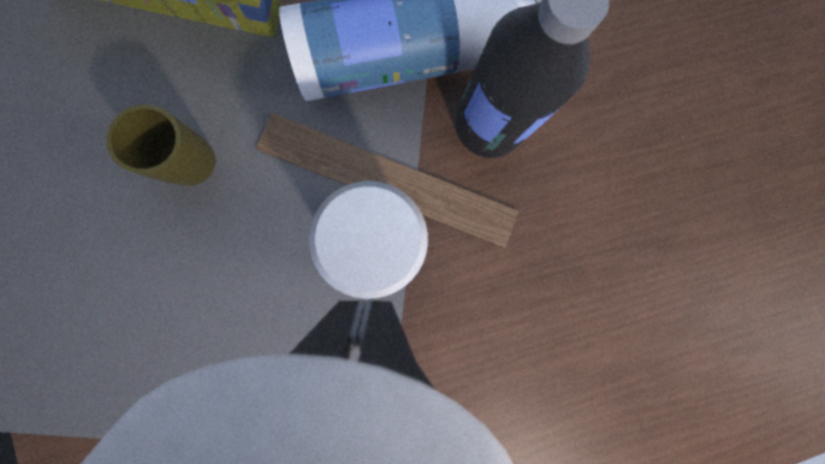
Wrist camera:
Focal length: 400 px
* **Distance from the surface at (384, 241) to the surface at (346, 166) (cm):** 14.2 cm
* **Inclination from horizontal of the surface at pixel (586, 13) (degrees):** 0°
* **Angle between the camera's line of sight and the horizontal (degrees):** 85°
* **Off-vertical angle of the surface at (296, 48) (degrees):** 68°
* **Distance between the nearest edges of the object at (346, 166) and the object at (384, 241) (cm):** 0.6 cm
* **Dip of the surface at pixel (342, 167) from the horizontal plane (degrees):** 0°
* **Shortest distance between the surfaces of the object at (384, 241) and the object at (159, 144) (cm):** 11.5 cm
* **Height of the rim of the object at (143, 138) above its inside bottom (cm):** 5.4 cm
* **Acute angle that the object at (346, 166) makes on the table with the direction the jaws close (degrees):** 21°
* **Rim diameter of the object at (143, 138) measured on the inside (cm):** 4.2 cm
